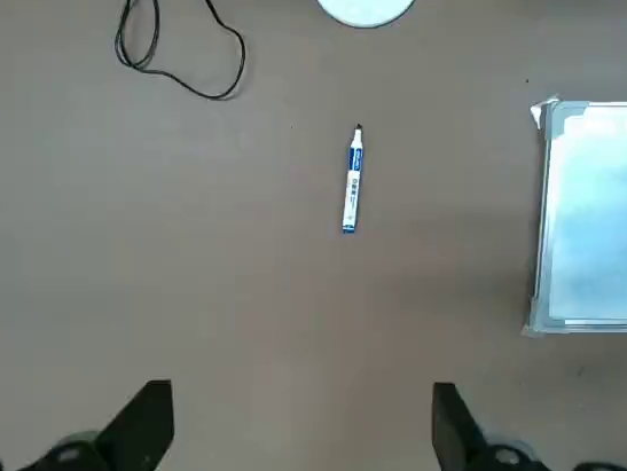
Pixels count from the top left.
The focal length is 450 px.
The distance from the camera to the spot at (171, 183) comes out to 0.589 m.
The direct distance between the spot at (44, 225) and the spot at (481, 159) works out to 0.584 m.
The spot at (410, 301) and the spot at (171, 183) sit about 0.353 m from each other.
From the viewpoint of this photo, the spot at (481, 159) is 0.559 m away.
The spot at (163, 101) sits 0.576 m from the camera.
The straight-line distance between the spot at (54, 251) and the spot at (163, 101) is 0.253 m.
In camera coordinates, the spot at (54, 251) has a depth of 0.611 m.
